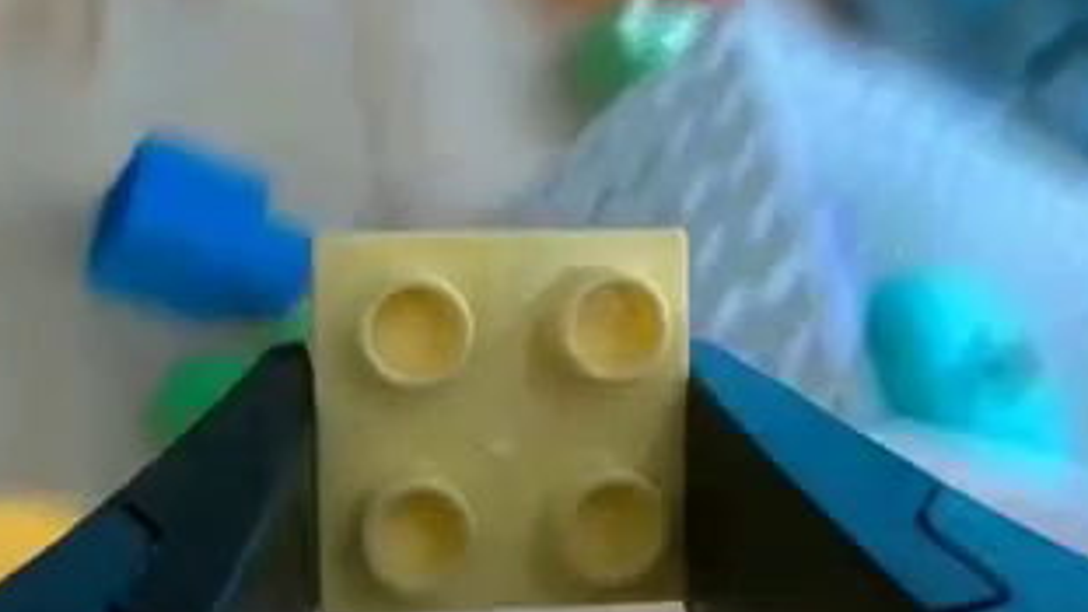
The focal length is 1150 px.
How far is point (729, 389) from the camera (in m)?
0.093
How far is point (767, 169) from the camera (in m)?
0.313
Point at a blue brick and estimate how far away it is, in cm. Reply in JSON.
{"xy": [194, 253], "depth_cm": 30.1}
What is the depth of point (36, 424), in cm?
28.3
